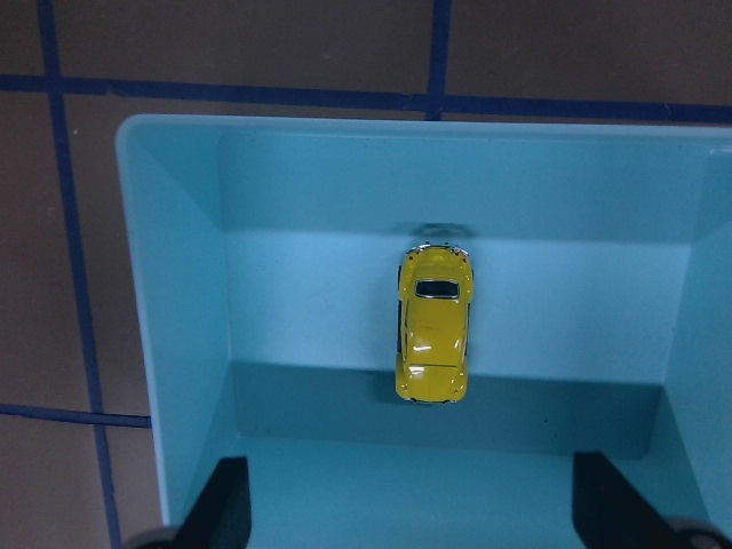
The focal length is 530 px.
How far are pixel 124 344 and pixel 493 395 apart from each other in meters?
0.267

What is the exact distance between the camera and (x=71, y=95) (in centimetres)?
33.6

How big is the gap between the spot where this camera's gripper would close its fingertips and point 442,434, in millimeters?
235

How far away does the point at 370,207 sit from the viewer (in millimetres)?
339

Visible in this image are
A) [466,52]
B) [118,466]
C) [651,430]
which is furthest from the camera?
[118,466]

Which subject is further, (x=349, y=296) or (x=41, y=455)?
(x=41, y=455)

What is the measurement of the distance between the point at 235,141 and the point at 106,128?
0.085 metres

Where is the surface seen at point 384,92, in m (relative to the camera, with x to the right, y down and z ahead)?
(0.010, -0.110, 0.320)

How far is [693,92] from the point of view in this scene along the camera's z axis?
1.007 ft

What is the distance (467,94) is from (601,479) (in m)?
0.246

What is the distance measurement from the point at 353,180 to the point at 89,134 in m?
0.174

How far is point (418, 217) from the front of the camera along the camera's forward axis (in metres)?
0.339

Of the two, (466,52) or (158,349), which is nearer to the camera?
(158,349)

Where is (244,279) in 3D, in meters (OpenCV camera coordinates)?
(-0.084, 0.003, 0.360)

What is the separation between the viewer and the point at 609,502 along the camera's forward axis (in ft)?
0.403

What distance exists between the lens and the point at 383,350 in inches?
14.50

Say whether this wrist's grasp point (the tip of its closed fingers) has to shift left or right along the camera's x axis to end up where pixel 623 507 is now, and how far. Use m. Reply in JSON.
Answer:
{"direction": "right", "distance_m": 0.044}

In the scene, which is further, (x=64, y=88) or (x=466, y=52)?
(x=64, y=88)

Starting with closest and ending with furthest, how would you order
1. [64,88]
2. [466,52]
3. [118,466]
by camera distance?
1. [466,52]
2. [64,88]
3. [118,466]

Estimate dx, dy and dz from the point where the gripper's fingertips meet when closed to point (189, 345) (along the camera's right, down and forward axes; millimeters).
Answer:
(-118, -15, 155)

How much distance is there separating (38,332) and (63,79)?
0.181 m

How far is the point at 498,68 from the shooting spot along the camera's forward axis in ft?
1.023

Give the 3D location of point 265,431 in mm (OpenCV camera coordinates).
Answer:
(-76, 117, 396)

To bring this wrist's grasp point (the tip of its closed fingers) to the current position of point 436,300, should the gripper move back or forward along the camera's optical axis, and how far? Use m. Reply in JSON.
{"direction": "forward", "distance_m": 0.156}

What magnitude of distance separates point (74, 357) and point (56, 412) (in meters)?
0.053

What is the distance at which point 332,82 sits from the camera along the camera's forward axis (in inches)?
12.65

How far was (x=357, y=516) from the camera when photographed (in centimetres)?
33.4
